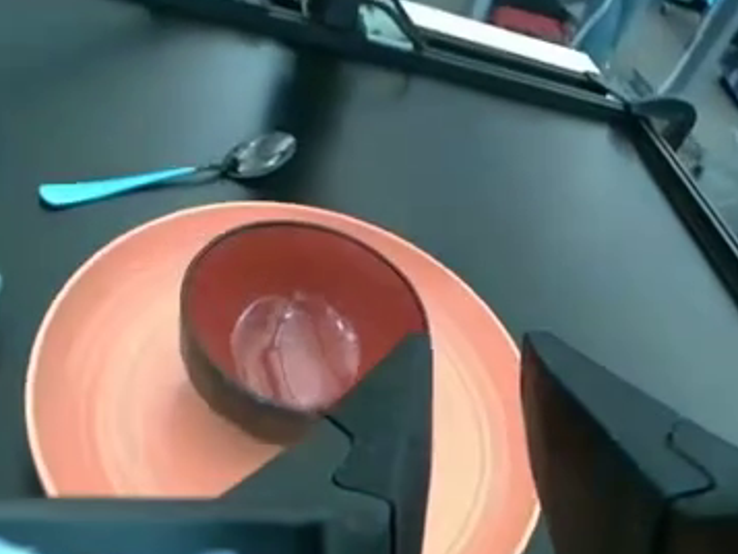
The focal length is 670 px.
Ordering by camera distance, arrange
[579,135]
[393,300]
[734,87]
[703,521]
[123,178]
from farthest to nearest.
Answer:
[734,87], [579,135], [123,178], [393,300], [703,521]

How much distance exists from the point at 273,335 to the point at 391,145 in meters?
0.281

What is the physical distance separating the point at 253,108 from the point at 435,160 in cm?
15.9

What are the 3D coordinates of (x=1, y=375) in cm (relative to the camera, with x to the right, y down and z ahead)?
(-17.0, 4.5, 32.1)

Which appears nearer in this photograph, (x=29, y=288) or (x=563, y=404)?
(x=563, y=404)

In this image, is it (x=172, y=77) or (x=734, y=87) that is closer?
(x=172, y=77)

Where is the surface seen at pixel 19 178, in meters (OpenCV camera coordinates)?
(-0.209, -0.059, 0.408)

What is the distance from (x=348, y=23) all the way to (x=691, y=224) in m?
0.398

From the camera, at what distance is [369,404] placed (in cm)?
7.8

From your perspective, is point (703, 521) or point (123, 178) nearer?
point (703, 521)

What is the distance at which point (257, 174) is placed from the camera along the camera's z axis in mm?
470

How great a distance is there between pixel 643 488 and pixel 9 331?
0.343 m

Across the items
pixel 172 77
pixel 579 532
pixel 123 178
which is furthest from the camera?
pixel 172 77

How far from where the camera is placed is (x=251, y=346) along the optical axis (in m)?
0.326

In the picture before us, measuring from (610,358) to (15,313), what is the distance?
14.70 inches

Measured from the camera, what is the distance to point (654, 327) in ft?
1.674

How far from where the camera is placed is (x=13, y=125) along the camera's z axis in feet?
1.436

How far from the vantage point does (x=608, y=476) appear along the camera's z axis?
0.068 meters

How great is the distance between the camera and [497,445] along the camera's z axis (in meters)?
0.354

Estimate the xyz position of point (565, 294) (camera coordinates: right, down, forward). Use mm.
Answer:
(151, 13, 502)

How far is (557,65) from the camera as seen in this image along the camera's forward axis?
2.526 ft

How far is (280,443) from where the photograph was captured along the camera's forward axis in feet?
0.919

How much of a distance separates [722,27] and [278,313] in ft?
10.073
